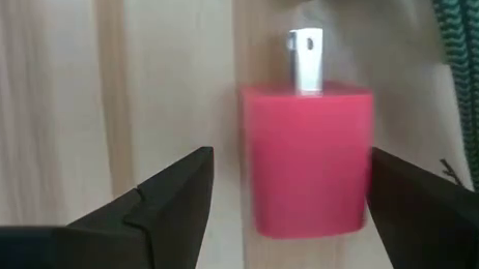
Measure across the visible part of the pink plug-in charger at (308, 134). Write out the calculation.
Physical size ≈ 5.6 cm
Endpoints: (304, 29), (313, 237)
Apparent size = √((313 - 304)² + (237 - 29)²) = 208 px
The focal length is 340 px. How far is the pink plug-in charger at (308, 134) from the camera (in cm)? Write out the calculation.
Depth = focal length · physical size / apparent size = 340 · 5.6 / 208 = 9.2 cm
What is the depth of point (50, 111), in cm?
11.0
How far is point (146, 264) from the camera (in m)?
0.058
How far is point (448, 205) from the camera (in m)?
0.068
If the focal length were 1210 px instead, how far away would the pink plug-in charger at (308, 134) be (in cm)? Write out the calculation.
Depth = focal length · physical size / apparent size = 1210 · 5.6 / 208 = 32.6 cm
